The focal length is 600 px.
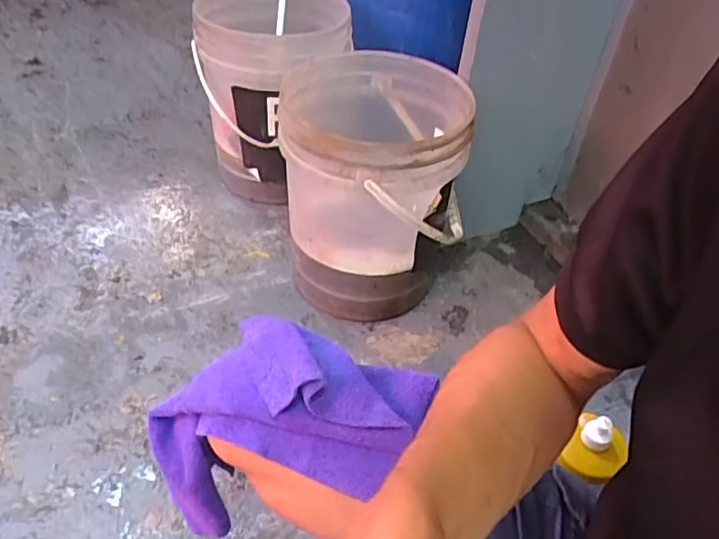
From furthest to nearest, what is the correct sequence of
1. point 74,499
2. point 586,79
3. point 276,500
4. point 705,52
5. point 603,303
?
point 586,79 → point 705,52 → point 74,499 → point 276,500 → point 603,303

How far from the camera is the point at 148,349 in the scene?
3.235ft

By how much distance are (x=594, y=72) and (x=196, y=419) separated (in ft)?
3.416

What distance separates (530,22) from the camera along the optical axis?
40.15 inches

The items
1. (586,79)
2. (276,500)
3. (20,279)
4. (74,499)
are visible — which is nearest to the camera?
(276,500)

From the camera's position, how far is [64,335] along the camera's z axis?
996 mm

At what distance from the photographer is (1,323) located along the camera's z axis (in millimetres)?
1005

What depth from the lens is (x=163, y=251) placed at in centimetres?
116.9

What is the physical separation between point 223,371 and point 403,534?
0.331m

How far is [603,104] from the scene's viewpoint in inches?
46.16

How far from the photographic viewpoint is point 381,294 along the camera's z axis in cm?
102.5

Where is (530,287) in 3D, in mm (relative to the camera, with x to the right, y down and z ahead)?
(332, 35, 1169)

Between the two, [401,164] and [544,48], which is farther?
[544,48]

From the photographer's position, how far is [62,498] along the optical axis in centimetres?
81.0

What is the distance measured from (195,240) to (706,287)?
3.485 feet

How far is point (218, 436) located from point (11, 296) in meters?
0.728

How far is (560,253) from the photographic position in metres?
1.196

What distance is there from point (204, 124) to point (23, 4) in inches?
32.15

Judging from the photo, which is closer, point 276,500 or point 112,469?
point 276,500

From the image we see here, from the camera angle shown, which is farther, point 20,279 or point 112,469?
point 20,279

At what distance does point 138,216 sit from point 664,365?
112.8 centimetres

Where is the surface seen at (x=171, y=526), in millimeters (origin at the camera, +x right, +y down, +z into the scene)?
(-244, 334, 785)

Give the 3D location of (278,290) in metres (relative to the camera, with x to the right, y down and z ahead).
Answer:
(-0.150, 0.039, 1.119)
